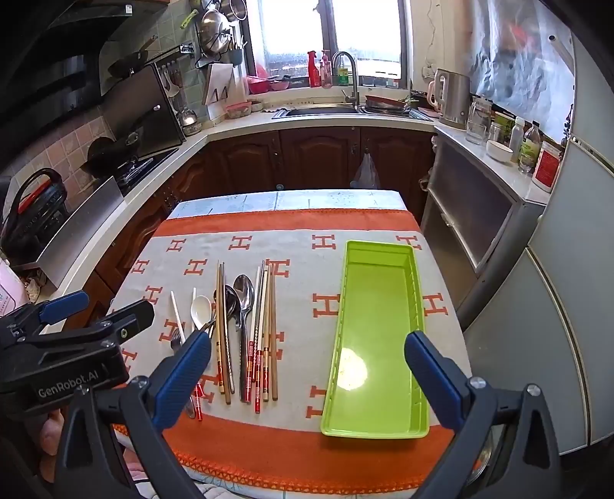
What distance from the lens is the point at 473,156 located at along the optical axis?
0.58 metres

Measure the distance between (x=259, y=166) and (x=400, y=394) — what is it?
1.07m

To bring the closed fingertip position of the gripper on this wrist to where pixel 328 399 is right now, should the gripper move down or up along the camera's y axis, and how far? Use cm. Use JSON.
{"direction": "down", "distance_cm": 10.9}

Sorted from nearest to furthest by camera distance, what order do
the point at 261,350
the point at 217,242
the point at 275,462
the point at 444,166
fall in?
the point at 275,462
the point at 261,350
the point at 217,242
the point at 444,166

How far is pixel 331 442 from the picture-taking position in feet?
0.71

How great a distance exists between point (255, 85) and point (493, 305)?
5.591ft

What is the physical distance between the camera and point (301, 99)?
4.032 feet

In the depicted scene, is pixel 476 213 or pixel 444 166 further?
pixel 444 166

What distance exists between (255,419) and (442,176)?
108.1 cm

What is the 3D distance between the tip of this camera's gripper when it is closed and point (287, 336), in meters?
0.21

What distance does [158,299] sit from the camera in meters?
0.39

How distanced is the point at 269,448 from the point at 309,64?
5.573 feet

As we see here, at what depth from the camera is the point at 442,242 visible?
0.96 metres

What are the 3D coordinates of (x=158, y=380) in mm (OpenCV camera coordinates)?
(-57, 45, 68)

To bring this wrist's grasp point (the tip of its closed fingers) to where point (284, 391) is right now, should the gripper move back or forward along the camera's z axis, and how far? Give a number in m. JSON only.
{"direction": "forward", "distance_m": 0.141}

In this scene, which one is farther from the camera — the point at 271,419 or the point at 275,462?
the point at 271,419

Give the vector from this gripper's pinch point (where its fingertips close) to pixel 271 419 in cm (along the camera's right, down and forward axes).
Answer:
(-4.6, 15.6, 11.5)

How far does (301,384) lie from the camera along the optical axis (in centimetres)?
27.6

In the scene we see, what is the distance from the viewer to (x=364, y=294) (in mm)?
364

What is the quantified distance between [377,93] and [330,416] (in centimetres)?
163.6

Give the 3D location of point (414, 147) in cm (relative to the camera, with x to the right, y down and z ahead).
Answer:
(50.6, -55.5, 92.5)

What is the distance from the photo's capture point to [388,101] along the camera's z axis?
925 millimetres

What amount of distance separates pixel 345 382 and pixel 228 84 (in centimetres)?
151.9

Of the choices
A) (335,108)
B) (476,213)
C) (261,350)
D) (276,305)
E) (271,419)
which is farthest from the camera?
(335,108)

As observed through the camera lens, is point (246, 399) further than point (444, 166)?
No

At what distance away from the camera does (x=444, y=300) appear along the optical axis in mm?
343

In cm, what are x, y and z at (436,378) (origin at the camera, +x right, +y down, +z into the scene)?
(5.3, 4.6, 7.7)
